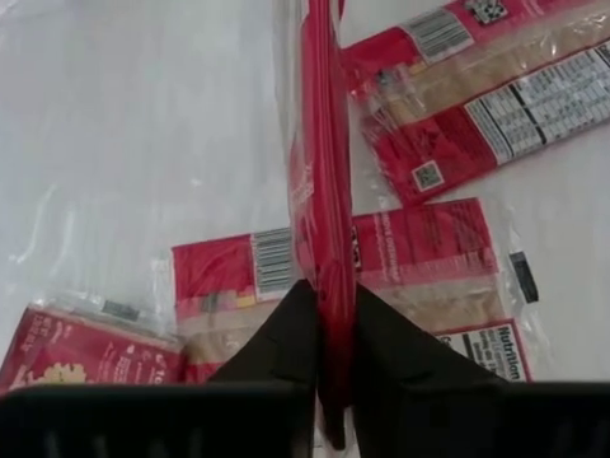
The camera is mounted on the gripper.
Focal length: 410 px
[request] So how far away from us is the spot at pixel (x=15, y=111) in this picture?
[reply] ~27.6 centimeters
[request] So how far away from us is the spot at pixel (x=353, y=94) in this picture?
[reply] ~22.9 centimeters
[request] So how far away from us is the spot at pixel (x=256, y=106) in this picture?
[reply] ~24.9 centimeters
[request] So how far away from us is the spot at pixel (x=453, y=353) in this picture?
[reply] ~6.7 centimeters
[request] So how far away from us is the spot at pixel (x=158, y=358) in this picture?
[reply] ~18.7 centimeters
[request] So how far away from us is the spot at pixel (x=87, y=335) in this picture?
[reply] ~20.1 centimeters
